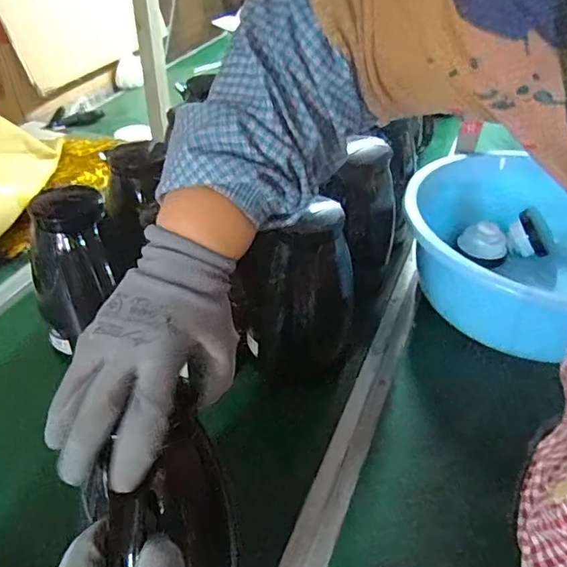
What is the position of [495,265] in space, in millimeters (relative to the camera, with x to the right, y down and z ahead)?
(324, -25, 829)

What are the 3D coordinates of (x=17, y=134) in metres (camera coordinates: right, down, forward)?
(-0.442, -0.246, 0.835)

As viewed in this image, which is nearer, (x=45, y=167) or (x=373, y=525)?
(x=373, y=525)

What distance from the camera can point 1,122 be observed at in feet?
2.72

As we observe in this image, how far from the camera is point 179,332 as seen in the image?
315 mm

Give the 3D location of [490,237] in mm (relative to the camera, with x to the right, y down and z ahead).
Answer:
(315, -68, 826)

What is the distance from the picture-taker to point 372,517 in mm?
512

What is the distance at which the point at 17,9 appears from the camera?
1110 mm

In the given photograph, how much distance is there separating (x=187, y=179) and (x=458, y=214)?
624mm

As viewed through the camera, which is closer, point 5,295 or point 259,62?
point 259,62

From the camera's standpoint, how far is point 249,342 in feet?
2.03

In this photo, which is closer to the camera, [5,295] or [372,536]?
[372,536]

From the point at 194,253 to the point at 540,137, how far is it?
218 millimetres

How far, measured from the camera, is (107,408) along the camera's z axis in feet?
0.97

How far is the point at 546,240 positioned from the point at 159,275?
69.8cm

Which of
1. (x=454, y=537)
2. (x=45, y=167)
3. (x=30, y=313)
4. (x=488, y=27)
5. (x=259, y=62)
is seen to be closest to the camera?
(x=488, y=27)

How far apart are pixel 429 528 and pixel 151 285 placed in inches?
14.77

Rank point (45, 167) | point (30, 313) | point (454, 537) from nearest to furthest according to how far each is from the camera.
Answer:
point (454, 537)
point (30, 313)
point (45, 167)

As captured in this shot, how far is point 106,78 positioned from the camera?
1371 mm

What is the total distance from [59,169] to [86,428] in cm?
71.6

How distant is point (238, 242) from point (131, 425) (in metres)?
0.14

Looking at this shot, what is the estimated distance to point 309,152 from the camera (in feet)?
1.14

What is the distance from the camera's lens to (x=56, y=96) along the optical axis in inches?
47.92
